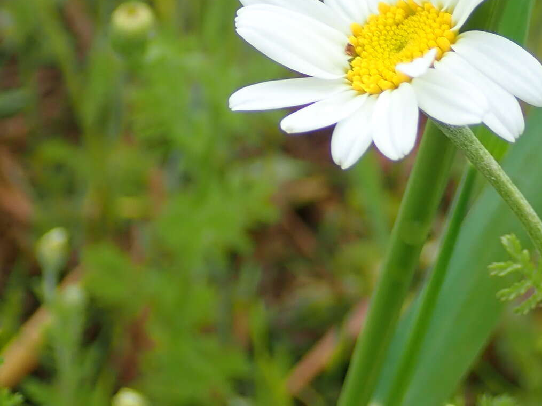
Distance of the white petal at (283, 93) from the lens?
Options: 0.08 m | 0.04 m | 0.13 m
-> 0.13 m
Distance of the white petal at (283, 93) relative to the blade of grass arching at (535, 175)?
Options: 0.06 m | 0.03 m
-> 0.03 m
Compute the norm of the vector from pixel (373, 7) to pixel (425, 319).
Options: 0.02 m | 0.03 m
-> 0.03 m
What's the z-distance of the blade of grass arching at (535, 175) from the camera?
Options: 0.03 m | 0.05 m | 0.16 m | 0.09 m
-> 0.16 m
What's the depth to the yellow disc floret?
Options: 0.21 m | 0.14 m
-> 0.14 m
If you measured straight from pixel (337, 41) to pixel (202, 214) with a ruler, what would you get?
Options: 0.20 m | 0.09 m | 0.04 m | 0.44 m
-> 0.09 m
